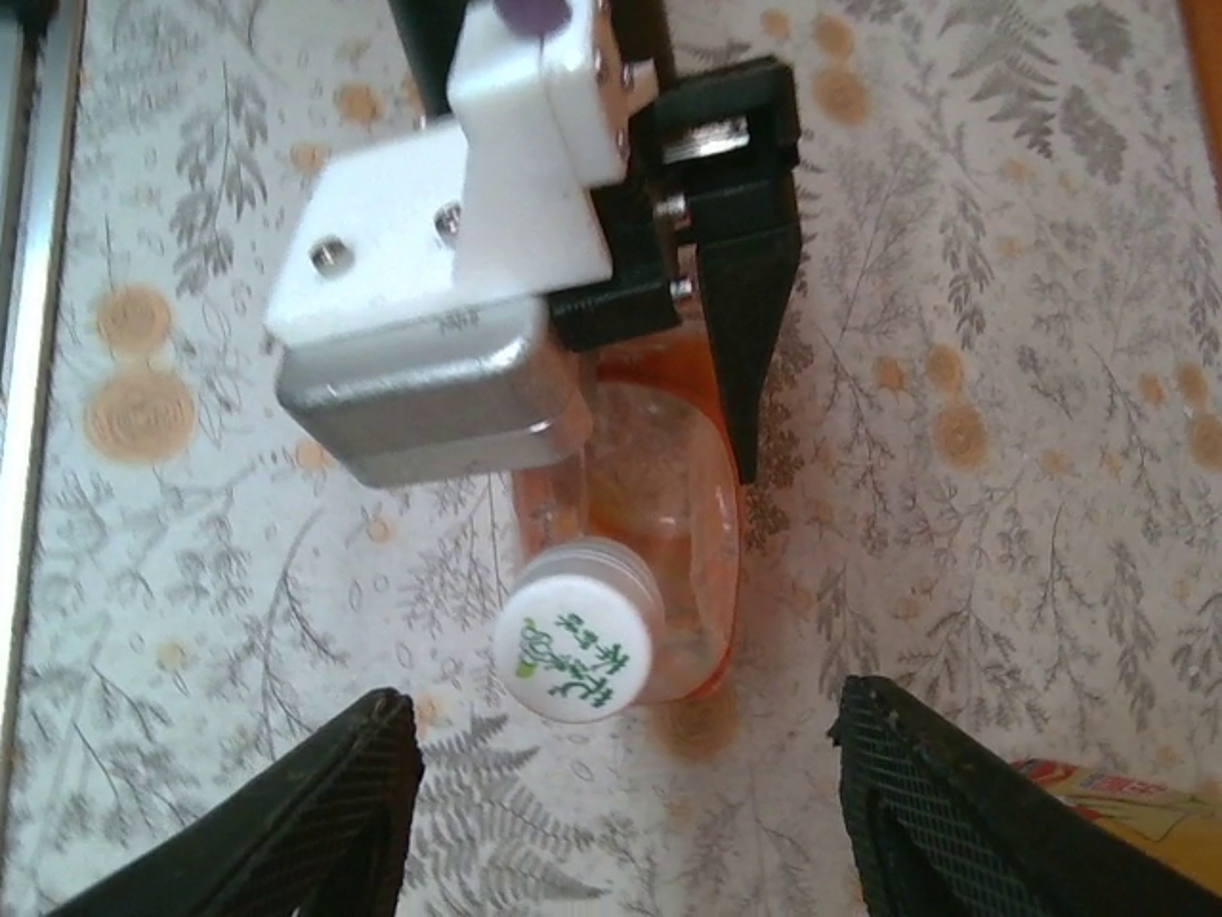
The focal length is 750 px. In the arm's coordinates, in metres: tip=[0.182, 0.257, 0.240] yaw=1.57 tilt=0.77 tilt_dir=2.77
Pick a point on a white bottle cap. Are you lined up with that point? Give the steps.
White bottle cap: at (573, 652)
Spot straight below the gripper: (554, 696)
Gap right in the picture ≈ 0.003 m
Gap up in the picture ≈ 0.008 m
Picture right, in the arm's axes = (cos(yaw), sin(yaw)) = (cos(1.57), sin(1.57)) = (0.001, 1.000)
Picture up, in the arm's axes = (-sin(yaw), cos(yaw)) = (-1.000, 0.001)
Move = gap right × picture right + gap up × picture up = 0.003 × (0.001, 1.000) + 0.008 × (-1.000, 0.001) = (-0.008, 0.003) m
New position = tip + move = (0.182, 0.257) + (-0.008, 0.003) = (0.174, 0.260) m
Length of the move = √((-0.008)² + 0.003²) = 0.009 m
Lined up (within 0.02 m)? 0.009 < 0.02, so yes
